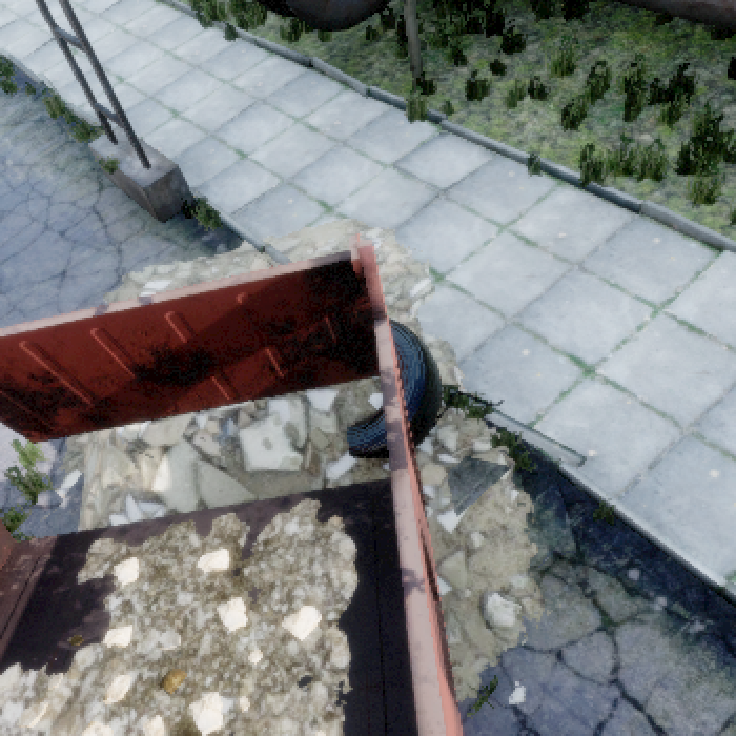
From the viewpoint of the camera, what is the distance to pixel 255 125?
34.2 feet

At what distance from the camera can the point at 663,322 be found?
6.79 metres

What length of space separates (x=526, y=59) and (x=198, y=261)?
18.1ft

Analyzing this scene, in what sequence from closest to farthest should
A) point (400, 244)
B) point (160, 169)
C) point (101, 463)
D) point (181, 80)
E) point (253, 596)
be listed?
1. point (253, 596)
2. point (101, 463)
3. point (400, 244)
4. point (160, 169)
5. point (181, 80)

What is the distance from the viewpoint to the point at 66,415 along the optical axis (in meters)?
4.99

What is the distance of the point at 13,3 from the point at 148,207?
10.2 metres

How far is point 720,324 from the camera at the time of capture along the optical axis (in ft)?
21.8

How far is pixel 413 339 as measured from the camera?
6073 millimetres

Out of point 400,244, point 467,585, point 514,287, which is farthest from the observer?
point 400,244

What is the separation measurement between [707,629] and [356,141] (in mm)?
7367

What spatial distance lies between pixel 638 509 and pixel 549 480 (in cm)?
73

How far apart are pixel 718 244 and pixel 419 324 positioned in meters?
3.10

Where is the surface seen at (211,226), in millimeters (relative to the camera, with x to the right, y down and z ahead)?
(-2091, -1836, 8908)

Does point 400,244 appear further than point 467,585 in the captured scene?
Yes

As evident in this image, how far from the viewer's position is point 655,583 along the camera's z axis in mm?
5242

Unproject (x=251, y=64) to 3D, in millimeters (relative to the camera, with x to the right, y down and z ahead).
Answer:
(-2003, -5046, 11610)

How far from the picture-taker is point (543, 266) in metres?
7.55

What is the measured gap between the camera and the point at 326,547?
13.4 ft

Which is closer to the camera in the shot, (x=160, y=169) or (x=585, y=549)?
(x=585, y=549)

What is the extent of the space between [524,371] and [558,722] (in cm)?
318

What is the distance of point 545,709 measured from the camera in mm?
4793

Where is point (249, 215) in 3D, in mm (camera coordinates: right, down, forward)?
(-1612, -1996, 9056)

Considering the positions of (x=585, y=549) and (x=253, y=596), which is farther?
(x=585, y=549)
